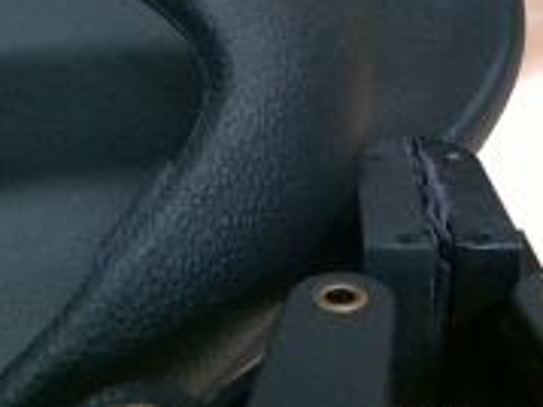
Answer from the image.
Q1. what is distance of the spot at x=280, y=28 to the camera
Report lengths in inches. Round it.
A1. approx. 3 in

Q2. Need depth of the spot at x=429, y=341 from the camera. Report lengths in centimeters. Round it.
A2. approx. 8 cm

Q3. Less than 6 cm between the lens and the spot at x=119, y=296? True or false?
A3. false

